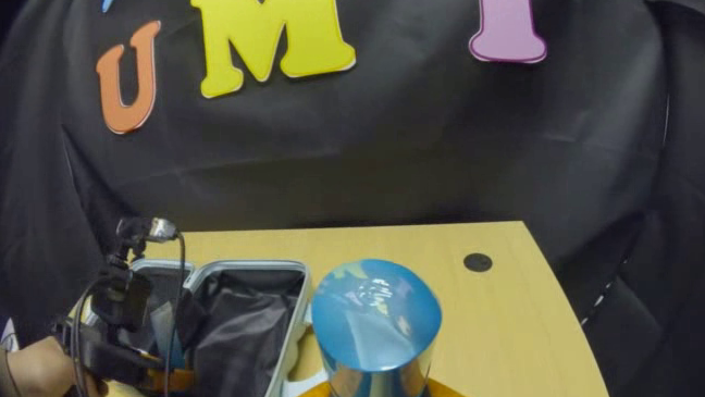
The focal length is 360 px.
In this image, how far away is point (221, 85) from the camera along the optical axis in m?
0.72

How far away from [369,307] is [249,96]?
2.408 ft

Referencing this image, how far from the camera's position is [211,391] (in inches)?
15.39

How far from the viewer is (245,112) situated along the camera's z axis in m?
0.74

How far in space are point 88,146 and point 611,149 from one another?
1.38 metres

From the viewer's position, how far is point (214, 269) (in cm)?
61.2

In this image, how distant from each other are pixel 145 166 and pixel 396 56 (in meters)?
0.69

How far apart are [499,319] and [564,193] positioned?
15.93 inches

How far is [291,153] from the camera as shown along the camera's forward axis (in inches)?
30.13

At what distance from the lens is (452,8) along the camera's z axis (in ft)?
1.89

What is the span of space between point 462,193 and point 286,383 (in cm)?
56.0

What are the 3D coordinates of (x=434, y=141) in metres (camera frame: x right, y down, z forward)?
(0.165, -0.135, 0.709)

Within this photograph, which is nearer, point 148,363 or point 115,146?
point 148,363

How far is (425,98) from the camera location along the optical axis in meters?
0.67

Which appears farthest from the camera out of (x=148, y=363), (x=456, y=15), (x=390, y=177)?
(x=390, y=177)

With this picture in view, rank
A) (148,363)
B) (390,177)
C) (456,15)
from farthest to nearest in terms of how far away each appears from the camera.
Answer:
(390,177), (456,15), (148,363)

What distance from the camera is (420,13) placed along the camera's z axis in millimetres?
593

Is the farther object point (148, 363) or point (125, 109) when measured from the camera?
point (125, 109)

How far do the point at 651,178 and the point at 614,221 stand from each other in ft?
0.54

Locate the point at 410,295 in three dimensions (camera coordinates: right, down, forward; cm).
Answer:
(1.4, 2.7, 8.5)

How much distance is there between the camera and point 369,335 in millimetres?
77

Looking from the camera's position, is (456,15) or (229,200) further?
(229,200)

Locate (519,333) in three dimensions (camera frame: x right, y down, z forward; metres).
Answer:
(0.255, 0.224, 0.463)
